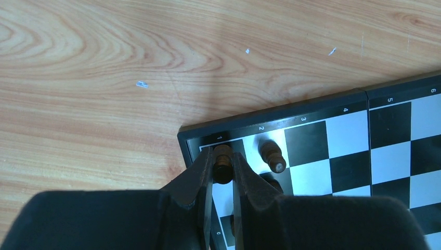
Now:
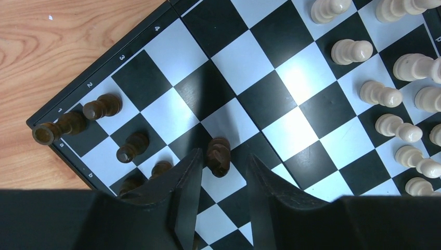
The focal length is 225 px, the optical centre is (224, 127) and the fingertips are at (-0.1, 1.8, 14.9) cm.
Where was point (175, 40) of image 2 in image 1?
[353, 125]
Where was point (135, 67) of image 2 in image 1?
[309, 132]
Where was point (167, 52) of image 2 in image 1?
[341, 131]
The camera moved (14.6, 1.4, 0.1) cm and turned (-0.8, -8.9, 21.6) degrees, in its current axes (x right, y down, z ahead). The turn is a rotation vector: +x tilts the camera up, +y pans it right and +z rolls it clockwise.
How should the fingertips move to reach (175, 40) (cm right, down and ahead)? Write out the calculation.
Match in image 1: (353, 125)
Lens distortion: small
Without the rotation = (353, 125) rotated by (0.8, 8.9, -21.6) degrees = (392, 62)
Disparity in x = 392 − 175 = 217 px
Pixels from centre = 392 − 224 = 168 px
Depth = (focal length × move right − pixels from centre × move ahead) ÷ disparity = (225 × 14.6 − 168 × 0.1) ÷ 217 = (3285 − 16.8) ÷ 217 = 3268.2 ÷ 217 = 15.1 cm
Right of the camera = (x − centre x) × depth ÷ focal length = (175 − 224) × 15.1 ÷ 225 = -3.3 cm
Down from the camera = (y − centre y) × depth ÷ focal length = (40 − 127) × 15.1 ÷ 225 = -5.8 cm
From the fingertips = (right, down, depth) − fingertips = (-3.3, -5.8, 15.1) − (-0.1, 1.8, 14.9) = (-3.2, -7.6, 0.2) cm
Would closing now pinch that exact spot? no
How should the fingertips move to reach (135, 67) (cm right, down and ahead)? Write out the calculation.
Match in image 1: (309, 132)
Lens distortion: small
Without the rotation = (309, 132) rotated by (0.8, 8.9, -21.6) degrees = (346, 88)
Disparity in x = 346 − 135 = 211 px
Pixels from centre = 346 − 224 = 122 px
Depth = (focal length × move right − pixels from centre × move ahead) ÷ disparity = (225 × 14.6 − 122 × 0.1) ÷ 211 = (3285 − 12.2) ÷ 211 = 3272.8 ÷ 211 = 15.5 cm
Right of the camera = (x − centre x) × depth ÷ focal length = (135 − 224) × 15.5 ÷ 225 = -6.1 cm
Down from the camera = (y − centre y) × depth ÷ focal length = (67 − 127) × 15.5 ÷ 225 = -4.1 cm
From the fingertips = (right, down, depth) − fingertips = (-6.1, -4.1, 15.5) − (-0.1, 1.8, 14.9) = (-6.0, -5.9, 0.6) cm
Would closing now pinch that exact spot? no
